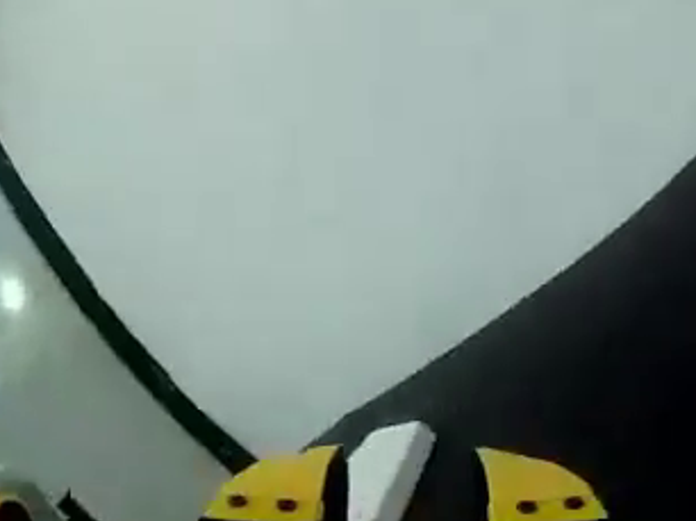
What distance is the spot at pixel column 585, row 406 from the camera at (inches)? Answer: 10.2 in
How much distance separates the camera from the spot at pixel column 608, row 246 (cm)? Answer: 41.5 cm
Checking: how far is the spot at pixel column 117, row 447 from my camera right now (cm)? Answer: 86.1 cm
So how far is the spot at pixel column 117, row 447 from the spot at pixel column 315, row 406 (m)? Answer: 0.453 m
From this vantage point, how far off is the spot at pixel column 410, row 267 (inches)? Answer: 22.6 in
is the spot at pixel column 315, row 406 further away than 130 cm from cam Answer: no
